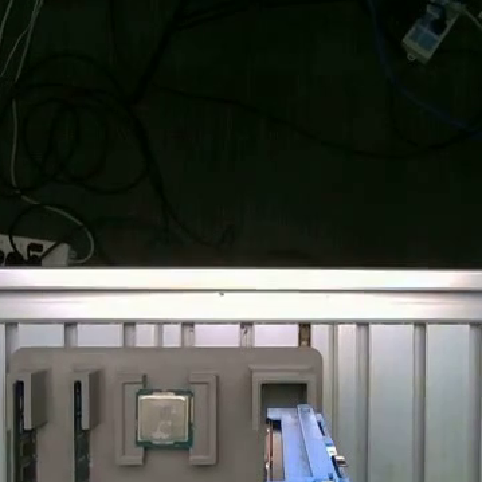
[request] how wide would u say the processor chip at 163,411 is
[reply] 3.5 cm.
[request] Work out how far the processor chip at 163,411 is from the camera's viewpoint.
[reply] 34.1 cm.
